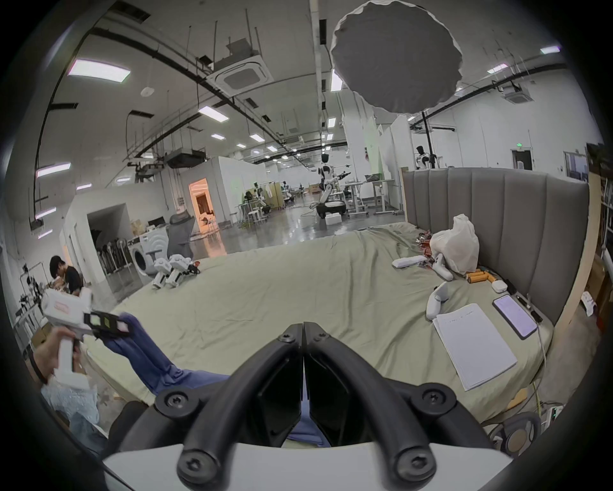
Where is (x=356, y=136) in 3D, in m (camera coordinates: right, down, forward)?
(1.620, -3.603, 5.125)

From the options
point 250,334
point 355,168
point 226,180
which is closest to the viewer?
point 250,334

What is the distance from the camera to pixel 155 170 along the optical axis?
5.439m

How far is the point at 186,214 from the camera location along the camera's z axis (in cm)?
213.1

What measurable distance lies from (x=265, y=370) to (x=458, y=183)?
2.758 feet

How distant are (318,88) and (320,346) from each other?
7.037 meters

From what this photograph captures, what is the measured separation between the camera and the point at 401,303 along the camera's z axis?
45.7 cm

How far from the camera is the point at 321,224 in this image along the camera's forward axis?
3.857m

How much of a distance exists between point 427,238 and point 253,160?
771.8 centimetres

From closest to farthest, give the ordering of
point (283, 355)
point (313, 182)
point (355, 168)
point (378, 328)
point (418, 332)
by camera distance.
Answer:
point (283, 355) → point (418, 332) → point (378, 328) → point (355, 168) → point (313, 182)

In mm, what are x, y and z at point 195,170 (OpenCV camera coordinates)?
(-4634, -3154, 6238)

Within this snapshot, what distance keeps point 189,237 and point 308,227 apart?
2.498 metres

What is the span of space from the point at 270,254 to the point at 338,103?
6542 mm

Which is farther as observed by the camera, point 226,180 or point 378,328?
point 226,180

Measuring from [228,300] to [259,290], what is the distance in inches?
5.37

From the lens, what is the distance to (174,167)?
5618mm

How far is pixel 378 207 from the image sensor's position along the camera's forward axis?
4.278 metres

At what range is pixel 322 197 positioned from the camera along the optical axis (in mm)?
4245

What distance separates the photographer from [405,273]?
590 millimetres

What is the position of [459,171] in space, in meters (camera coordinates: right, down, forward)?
(0.614, -0.299, 0.518)

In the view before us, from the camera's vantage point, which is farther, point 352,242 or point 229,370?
point 352,242

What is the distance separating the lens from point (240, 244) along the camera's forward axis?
386.0 cm

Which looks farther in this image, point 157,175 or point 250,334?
point 157,175
